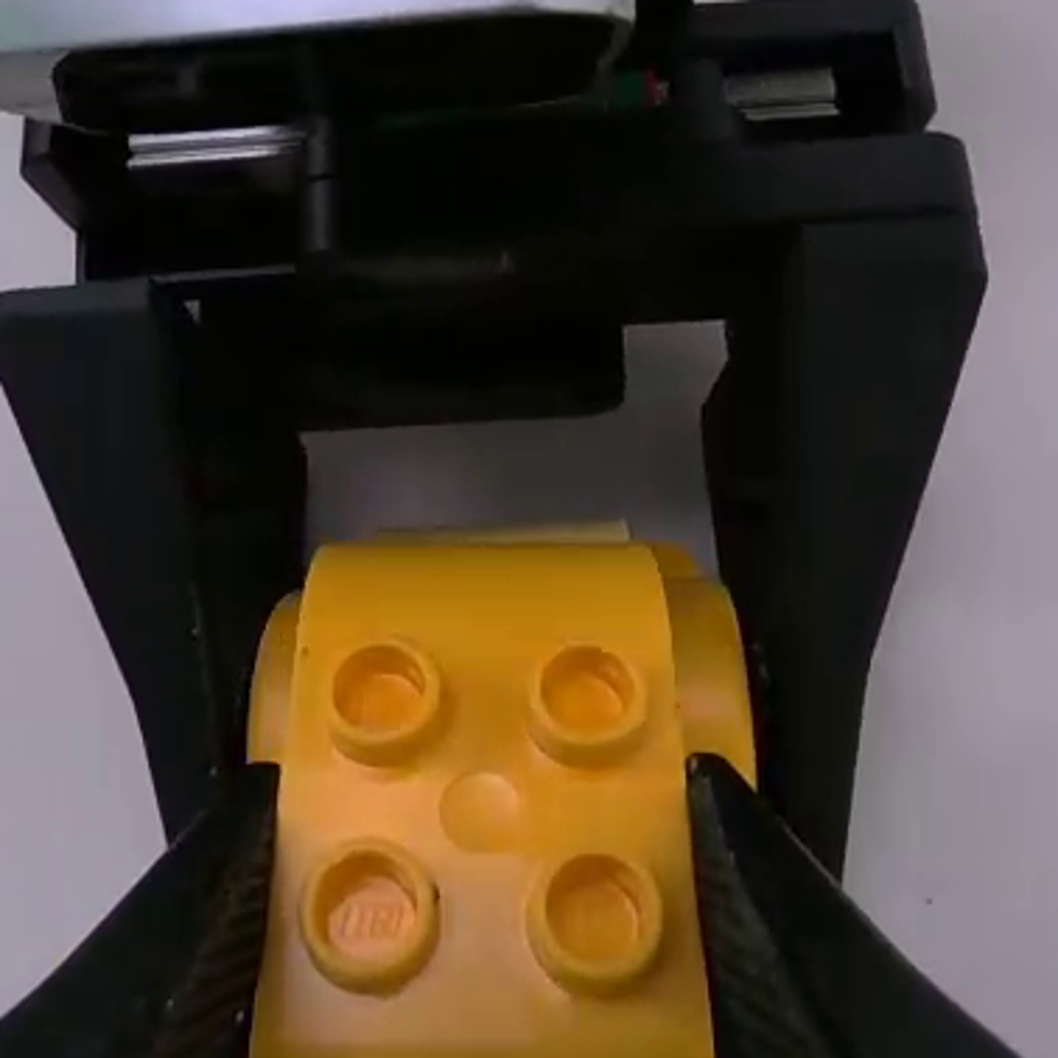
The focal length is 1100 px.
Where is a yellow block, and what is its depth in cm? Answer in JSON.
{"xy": [471, 701], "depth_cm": 8.9}
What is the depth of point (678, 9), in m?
0.115
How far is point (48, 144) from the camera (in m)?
0.116
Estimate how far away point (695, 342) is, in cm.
18.5
